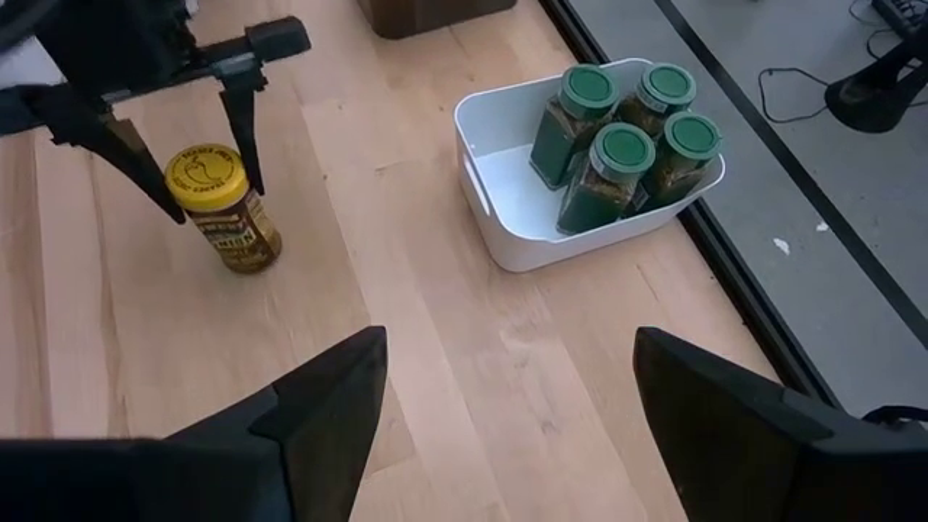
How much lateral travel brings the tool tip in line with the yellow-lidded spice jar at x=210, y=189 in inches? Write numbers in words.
left: seven inches
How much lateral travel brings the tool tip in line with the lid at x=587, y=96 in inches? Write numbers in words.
right: three inches
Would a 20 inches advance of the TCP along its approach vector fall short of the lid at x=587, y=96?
no
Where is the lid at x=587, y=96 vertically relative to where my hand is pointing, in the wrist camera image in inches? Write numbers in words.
up: two inches
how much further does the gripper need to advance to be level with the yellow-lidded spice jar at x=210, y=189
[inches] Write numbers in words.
eight inches
